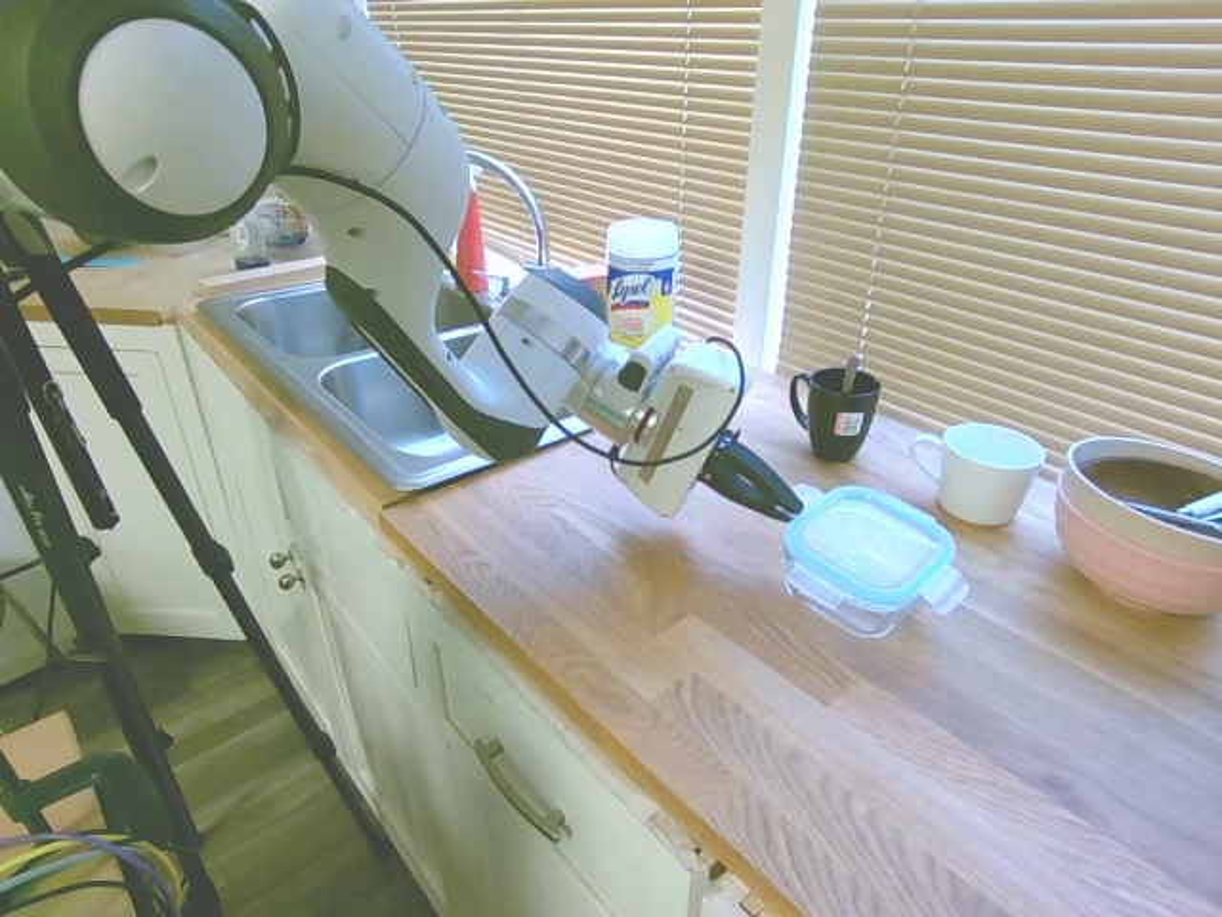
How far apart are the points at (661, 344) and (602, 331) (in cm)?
5.8
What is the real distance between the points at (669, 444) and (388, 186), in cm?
37.0
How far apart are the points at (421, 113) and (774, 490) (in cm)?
43.6
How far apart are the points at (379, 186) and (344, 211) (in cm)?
2.8
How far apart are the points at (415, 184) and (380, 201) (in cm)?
2.4
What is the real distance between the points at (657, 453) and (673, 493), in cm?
4.7
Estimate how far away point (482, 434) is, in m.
0.625
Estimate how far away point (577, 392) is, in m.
0.723
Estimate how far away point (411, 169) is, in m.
0.452
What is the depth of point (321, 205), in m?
0.453
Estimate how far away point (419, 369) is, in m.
0.557
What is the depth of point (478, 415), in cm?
61.6
